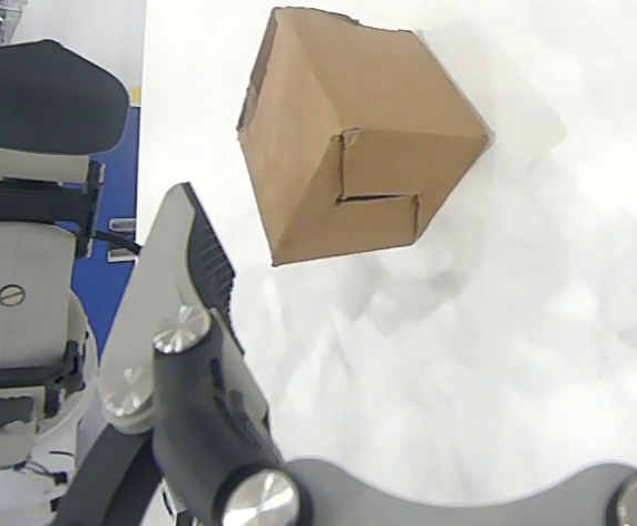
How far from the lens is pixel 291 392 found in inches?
16.38

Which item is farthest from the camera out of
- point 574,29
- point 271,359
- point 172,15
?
point 172,15

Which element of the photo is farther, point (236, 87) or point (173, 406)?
point (236, 87)

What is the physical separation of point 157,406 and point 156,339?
1.1 cm

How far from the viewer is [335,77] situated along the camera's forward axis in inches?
8.13

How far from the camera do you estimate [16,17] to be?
17.341 ft

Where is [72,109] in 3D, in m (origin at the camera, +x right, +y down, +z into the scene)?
(-0.091, -0.058, 0.216)

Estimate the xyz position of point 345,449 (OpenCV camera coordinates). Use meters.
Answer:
(0.022, 0.113, 0.359)

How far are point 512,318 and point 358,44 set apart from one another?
0.141 m

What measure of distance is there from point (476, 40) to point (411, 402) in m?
0.192

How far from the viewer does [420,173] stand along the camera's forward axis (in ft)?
0.746

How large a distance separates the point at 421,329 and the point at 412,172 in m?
0.096

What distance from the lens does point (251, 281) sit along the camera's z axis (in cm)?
45.9

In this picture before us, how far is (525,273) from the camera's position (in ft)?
0.730

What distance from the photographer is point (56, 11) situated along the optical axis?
5.332 meters

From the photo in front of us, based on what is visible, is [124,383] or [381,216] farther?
[381,216]

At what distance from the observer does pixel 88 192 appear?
23.6 cm

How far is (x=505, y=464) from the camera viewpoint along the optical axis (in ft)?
0.808

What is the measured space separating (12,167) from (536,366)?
22.1cm

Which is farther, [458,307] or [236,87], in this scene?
[236,87]

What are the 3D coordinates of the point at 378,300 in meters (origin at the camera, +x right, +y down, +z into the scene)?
(0.038, 0.020, 0.315)

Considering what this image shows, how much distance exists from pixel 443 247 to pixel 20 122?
0.185 meters

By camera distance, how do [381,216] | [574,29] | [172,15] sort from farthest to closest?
[172,15] > [381,216] > [574,29]
